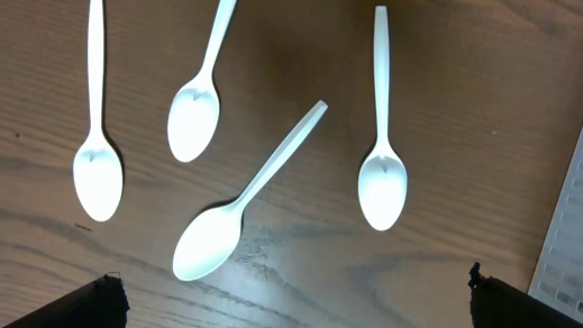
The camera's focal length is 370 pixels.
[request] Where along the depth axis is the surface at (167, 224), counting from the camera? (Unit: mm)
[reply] 283 millimeters or so.
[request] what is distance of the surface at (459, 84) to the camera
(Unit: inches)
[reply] I'd estimate 11.0 inches.
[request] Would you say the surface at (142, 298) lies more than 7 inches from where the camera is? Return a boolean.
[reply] true
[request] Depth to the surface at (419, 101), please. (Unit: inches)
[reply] 11.0 inches or so.
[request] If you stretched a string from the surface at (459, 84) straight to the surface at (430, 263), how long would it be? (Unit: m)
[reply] I get 0.141 meters.
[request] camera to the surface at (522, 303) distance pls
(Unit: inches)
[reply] It's roughly 3.0 inches from the lens.
